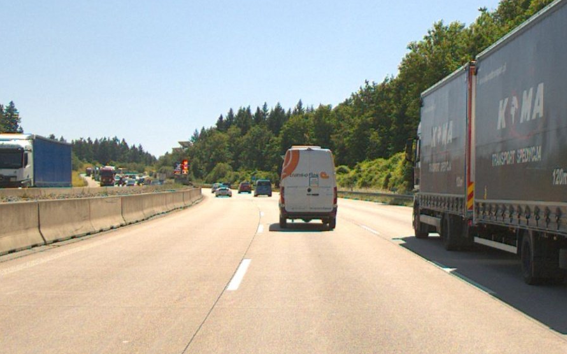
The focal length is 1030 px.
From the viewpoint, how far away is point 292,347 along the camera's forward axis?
988 cm

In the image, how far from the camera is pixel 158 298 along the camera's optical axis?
46.2 ft

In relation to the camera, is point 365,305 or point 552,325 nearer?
point 552,325

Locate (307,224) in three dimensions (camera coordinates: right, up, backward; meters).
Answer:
(0.81, -1.52, -34.75)

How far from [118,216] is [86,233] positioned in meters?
6.32

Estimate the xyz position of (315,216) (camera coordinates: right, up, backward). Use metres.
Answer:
(1.03, -1.21, -33.09)

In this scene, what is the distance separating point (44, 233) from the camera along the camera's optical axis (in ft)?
83.3

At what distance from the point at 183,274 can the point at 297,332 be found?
7.03 m

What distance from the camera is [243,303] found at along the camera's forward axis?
1374cm

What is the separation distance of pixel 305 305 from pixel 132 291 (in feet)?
9.63

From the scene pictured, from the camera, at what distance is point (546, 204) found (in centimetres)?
1491

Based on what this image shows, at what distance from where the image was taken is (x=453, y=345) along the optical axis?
10.0m

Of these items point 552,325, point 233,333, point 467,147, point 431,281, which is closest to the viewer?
point 233,333

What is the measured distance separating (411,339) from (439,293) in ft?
15.3

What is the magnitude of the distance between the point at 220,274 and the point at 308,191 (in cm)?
1548

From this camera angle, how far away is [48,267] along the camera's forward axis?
19.3 metres

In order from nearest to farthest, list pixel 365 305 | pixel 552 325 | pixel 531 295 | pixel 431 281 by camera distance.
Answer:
pixel 552 325
pixel 365 305
pixel 531 295
pixel 431 281

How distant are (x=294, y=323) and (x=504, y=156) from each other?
7599mm

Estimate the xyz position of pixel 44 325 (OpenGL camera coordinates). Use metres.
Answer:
(-2.60, -1.55, -11.32)

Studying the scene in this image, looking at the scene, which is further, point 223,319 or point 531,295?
point 531,295

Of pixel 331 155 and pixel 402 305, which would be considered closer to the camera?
pixel 402 305

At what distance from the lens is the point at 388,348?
9.92 meters

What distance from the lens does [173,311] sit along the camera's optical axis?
41.3ft
